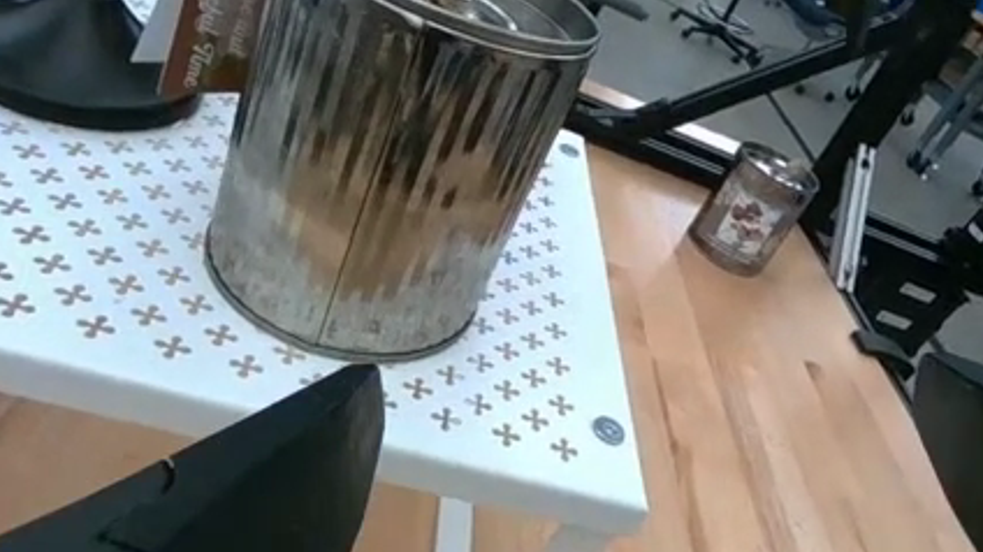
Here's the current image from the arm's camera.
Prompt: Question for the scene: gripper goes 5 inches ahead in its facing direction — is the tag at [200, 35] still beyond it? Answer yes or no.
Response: no

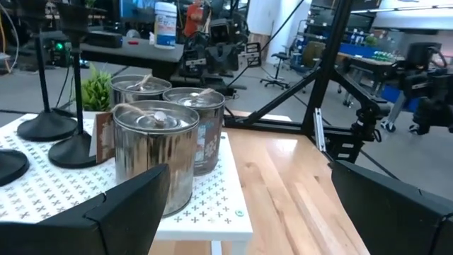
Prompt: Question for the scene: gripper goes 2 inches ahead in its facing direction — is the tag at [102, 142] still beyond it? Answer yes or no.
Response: yes

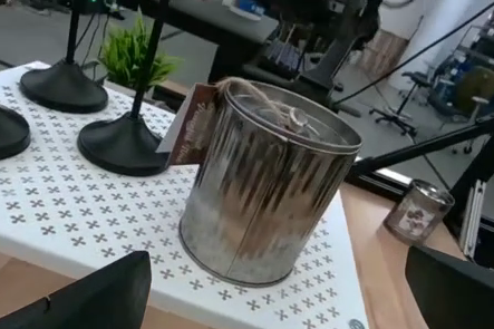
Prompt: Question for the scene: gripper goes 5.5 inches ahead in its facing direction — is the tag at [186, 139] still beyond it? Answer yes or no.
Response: no

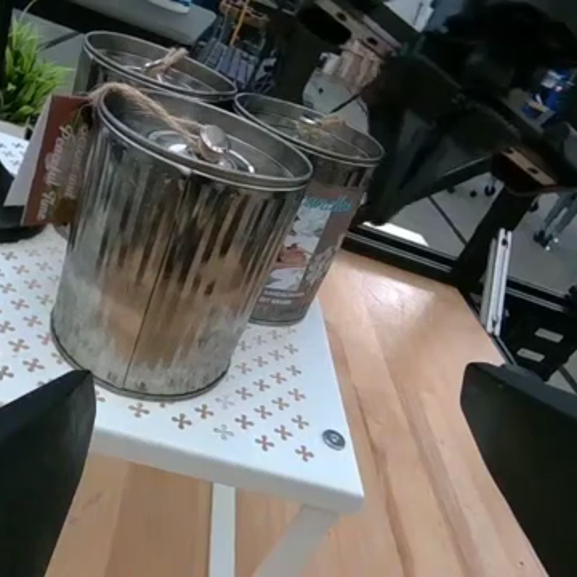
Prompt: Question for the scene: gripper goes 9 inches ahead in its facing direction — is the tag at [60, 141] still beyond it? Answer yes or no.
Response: no

